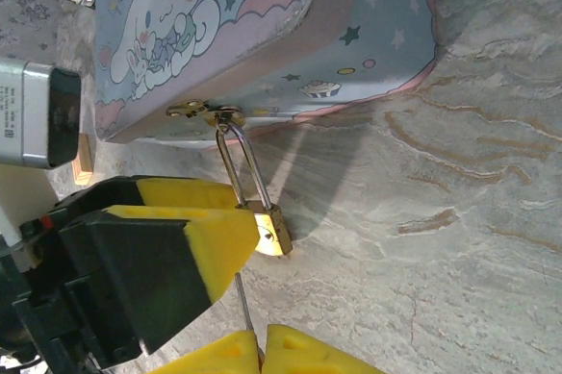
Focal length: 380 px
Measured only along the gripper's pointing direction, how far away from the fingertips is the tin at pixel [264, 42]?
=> Still 4.9 centimeters.
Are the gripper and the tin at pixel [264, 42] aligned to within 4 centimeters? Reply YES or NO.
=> NO
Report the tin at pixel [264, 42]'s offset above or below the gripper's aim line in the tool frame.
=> Move the gripper 6.8 centimeters up.
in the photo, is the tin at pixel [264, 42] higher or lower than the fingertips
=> The tin at pixel [264, 42] is higher in the photo.
